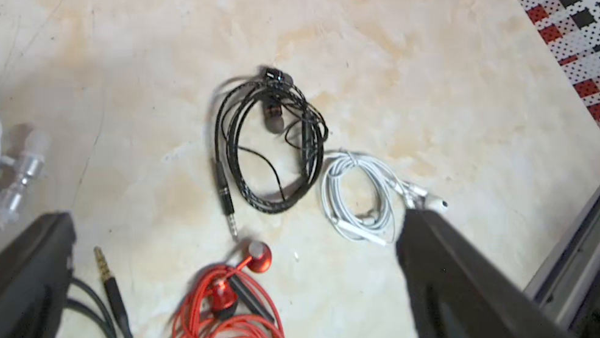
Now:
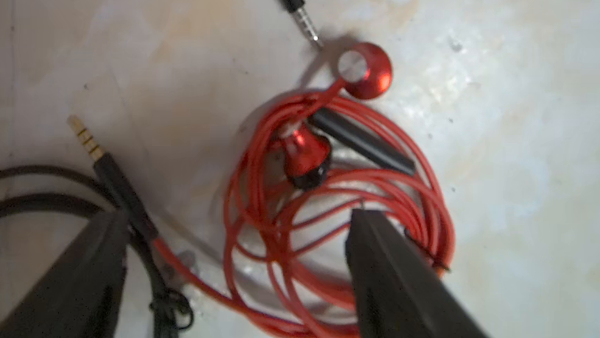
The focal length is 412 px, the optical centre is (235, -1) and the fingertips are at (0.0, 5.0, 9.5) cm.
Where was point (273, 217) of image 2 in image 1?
[201, 334]
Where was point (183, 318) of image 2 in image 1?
out of view
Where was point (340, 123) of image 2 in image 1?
[242, 286]
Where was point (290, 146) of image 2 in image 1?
[217, 290]
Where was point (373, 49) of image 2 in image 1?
[264, 245]
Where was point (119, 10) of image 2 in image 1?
[141, 189]
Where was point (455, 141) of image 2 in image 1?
[293, 316]
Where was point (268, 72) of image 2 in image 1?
[209, 248]
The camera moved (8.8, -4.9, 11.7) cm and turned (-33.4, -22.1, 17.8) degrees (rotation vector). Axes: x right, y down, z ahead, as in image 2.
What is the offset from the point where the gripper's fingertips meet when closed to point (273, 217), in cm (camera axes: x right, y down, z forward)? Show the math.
Same point in image 1: (201, 334)
Lens distortion: small
Corrected for the turn = (201, 334) rotated by (33.4, 22.1, -17.8) degrees = (411, 25)
Shift in y = 25 - 217 = -192 px
Pixels from centre = 25 - (-1) = 26 px
Depth = (focal length · move down - pixels from centre · move ahead) / shift = (412 · (-4.9) - 26 · 11.7) / (-192) = (-2018.8 - 304.2) / (-192) = -2323 / (-192) = 12.1 cm
Right of the camera ≈ 1.1 cm
Down from the camera ≈ 6.0 cm
Offset = (right, down, depth) - fingertips = (1.1, 6.0, 12.1) - (0.0, 5.0, 9.5) = (1.1, 1.0, 2.6) cm
Between the fingers? no
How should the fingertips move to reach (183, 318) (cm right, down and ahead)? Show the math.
Same point in image 1: out of view, so can't triangulate
Depth by eye ≈ 12.3 cm
Right of the camera ≈ -1.6 cm
Down from the camera ≈ 8.9 cm
Offset = (right, down, depth) - fingertips = (-1.6, 8.9, 12.3) - (0.0, 5.0, 9.5) = (-1.6, 3.9, 2.8) cm
Between the fingers? no
